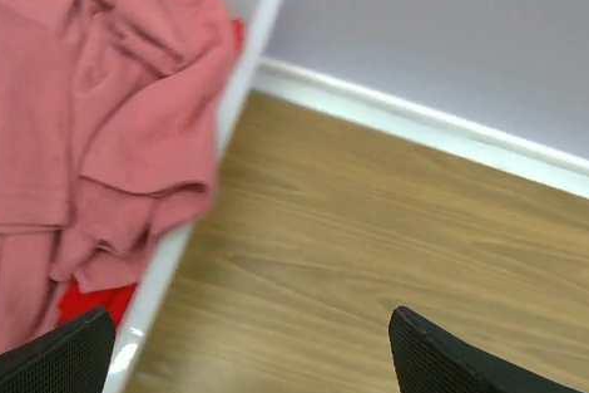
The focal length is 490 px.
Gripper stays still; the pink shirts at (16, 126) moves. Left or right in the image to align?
Right
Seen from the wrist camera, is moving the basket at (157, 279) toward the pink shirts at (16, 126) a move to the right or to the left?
Left
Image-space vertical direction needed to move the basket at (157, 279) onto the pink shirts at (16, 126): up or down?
Up
